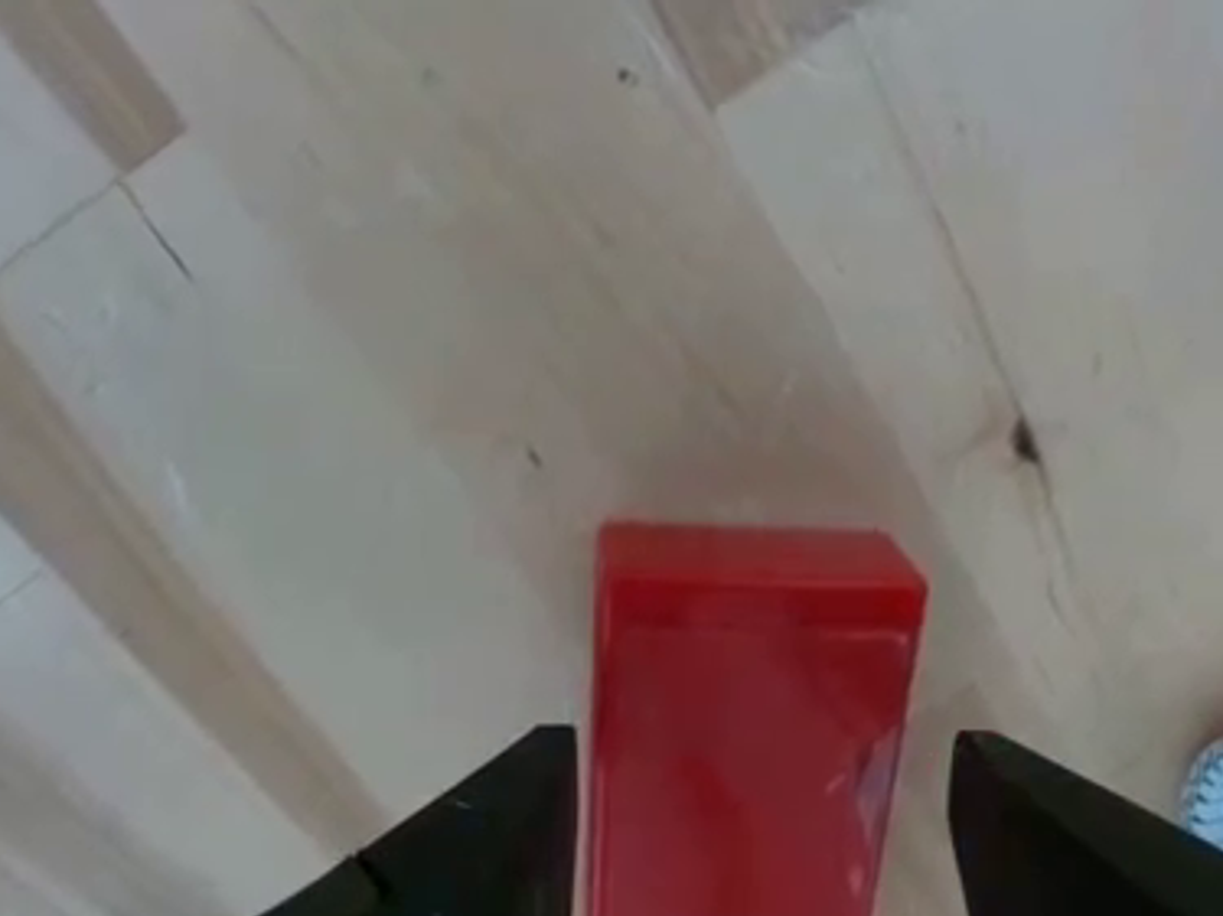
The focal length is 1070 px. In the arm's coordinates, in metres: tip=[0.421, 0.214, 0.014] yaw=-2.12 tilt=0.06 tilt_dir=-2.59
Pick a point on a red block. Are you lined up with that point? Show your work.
Red block: at (745, 774)
Going straight down, the gripper lands at: (762, 743)
Gap right in the image ≈ -0.002 m
Gap up in the image ≈ -0.004 m
Image right, in the arm's axes = (cos(yaw), sin(yaw)) = (cos(-2.12), sin(-2.12)) = (-0.522, -0.853)
Image up, in the arm's axes = (-sin(yaw), cos(yaw)) = (0.853, -0.522)
Move = gap right × image right + gap up × image up = -0.002 × (-0.522, -0.853) + (-0.004) × (0.853, -0.522) = (-0.002, 0.004) m
Goal = tip + move = (0.421, 0.214) + (-0.002, 0.004) = (0.419, 0.218) m
Length of the move = √((-0.002)² + 0.004²) = 0.004 m
Lined up (within 0.02 m)? 0.004 < 0.02, so yes
